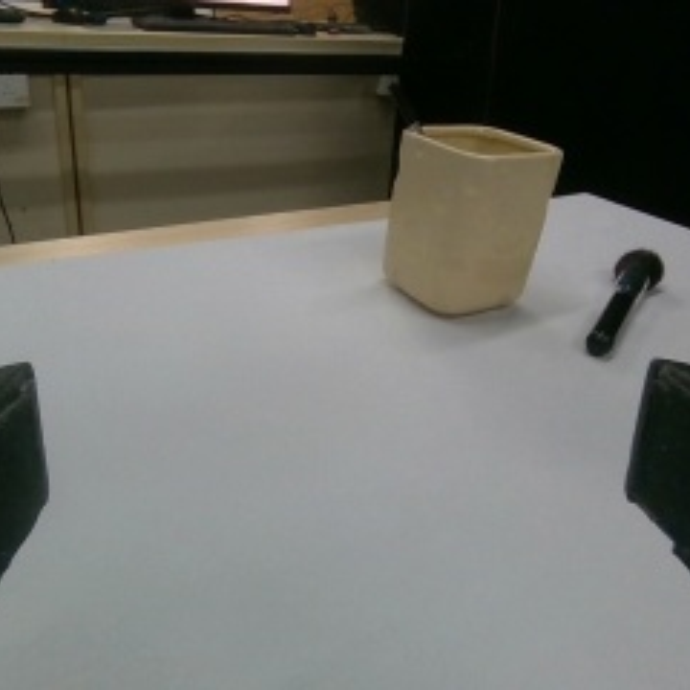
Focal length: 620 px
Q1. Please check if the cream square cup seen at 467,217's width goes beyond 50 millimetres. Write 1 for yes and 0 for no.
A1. 1

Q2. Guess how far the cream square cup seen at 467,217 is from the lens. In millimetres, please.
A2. 376 millimetres

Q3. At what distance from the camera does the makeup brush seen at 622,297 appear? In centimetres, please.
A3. 43 centimetres

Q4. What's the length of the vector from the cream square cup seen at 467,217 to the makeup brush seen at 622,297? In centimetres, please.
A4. 14 centimetres

